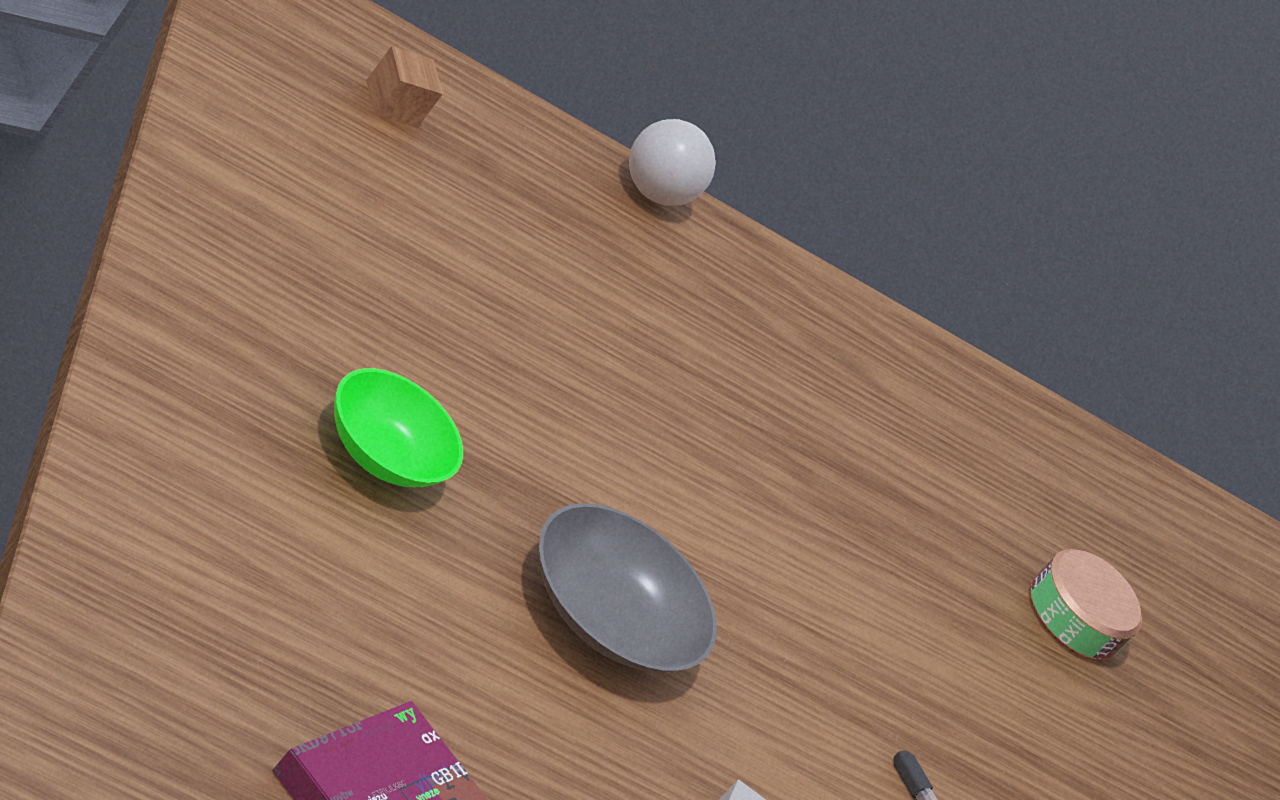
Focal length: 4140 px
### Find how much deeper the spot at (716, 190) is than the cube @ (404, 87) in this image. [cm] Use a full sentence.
From the viewpoint, the spot at (716, 190) is farther than the cube @ (404, 87) by approximately 179 cm.

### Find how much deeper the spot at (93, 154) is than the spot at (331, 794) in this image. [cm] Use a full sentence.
From the viewpoint, the spot at (93, 154) is farther than the spot at (331, 794) by approximately 170 cm.

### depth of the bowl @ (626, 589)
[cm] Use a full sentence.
Judging by eye, the bowl @ (626, 589) is 286 cm from the camera.

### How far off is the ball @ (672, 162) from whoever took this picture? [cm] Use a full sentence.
Seen from the camera, the ball @ (672, 162) lies at a depth of 316 cm.

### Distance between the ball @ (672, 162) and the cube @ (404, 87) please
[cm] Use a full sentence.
Measured in 3D, the distance from the ball @ (672, 162) to the cube @ (404, 87) is 23 cm.

